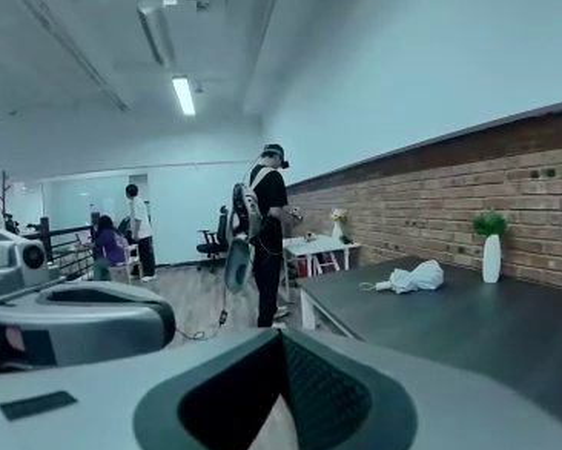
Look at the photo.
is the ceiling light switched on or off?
switched on
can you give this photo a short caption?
people in a studio workspace, seen from a robot
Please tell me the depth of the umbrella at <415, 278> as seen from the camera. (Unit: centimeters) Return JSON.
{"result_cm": 89}
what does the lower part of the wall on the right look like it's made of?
brick
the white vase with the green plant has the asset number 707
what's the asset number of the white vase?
707
